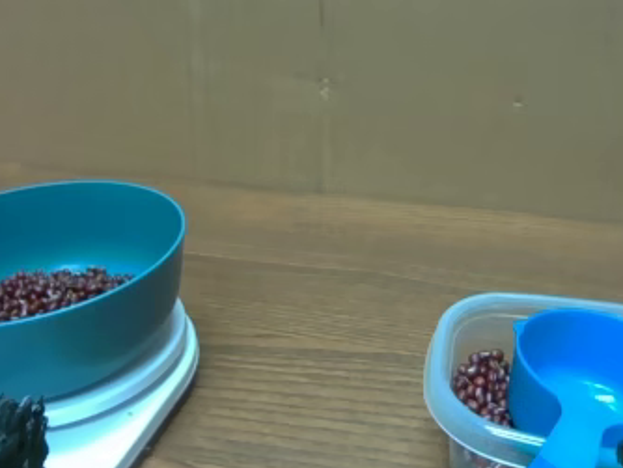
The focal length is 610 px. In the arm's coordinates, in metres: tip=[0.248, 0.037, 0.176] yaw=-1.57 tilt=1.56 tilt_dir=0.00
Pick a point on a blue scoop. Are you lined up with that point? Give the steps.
Blue scoop: pixel (592, 358)
Where the gripper would land if lowered straight down: below the picture
Offset right in the picture ≈ 0.136 m
Offset up in the picture ≈ 0.192 m
Picture right, in the arm's axes = (cos(yaw), sin(yaw)) = (cos(-1.57), sin(-1.57)) = (0.001, -1.000)
Picture up, in the arm's axes = (-sin(yaw), cos(yaw)) = (1.000, 0.001)
Move = offset right × picture right + offset up × picture up = 0.136 × (0.001, -1.000) + 0.192 × (1.000, 0.001) = (0.192, -0.136) m
New position = tip + move = (0.248, 0.037) + (0.192, -0.136) = (0.440, -0.099) m
Distance to move = √(0.192² + (-0.136)²) = 0.235 m
Lined up (within 0.02 m)? 0.235 ≥ 0.02, so no
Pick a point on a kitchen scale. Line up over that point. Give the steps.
Kitchen scale: pixel (107, 420)
Where the gripper would land if lowered straight down: below the picture
Offset right in the picture ≈ -0.123 m
Offset up in the picture ≈ 0.169 m
Picture right, in the arm's axes = (cos(yaw), sin(yaw)) = (cos(-1.57), sin(-1.57)) = (0.001, -1.000)
Picture up, in the arm's axes = (-sin(yaw), cos(yaw)) = (1.000, 0.001)
Move = offset right × picture right + offset up × picture up = -0.123 × (0.001, -1.000) + 0.169 × (1.000, 0.001) = (0.169, 0.123) m
New position = tip + move = (0.248, 0.037) + (0.169, 0.123) = (0.417, 0.160) m
Distance to move = √(0.169² + 0.123²) = 0.209 m
Lined up to begin with (within 0.02 m)? 0.209 ≥ 0.02, so no
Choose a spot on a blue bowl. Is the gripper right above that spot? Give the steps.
Blue bowl: pixel (77, 224)
Where the gripper would land if lowered straight down: below the picture
Offset right in the picture ≈ -0.185 m
Offset up in the picture ≈ 0.302 m
Picture right, in the arm's axes = (cos(yaw), sin(yaw)) = (cos(-1.57), sin(-1.57)) = (0.001, -1.000)
Picture up, in the arm's axes = (-sin(yaw), cos(yaw)) = (1.000, 0.001)
Move = offset right × picture right + offset up × picture up = -0.185 × (0.001, -1.000) + 0.302 × (1.000, 0.001) = (0.302, 0.185) m
New position = tip + move = (0.248, 0.037) + (0.302, 0.185) = (0.550, 0.222) m
Distance to move = √(0.302² + 0.185²) = 0.354 m
Lined up (within 0.02 m)? 0.354 ≥ 0.02, so no
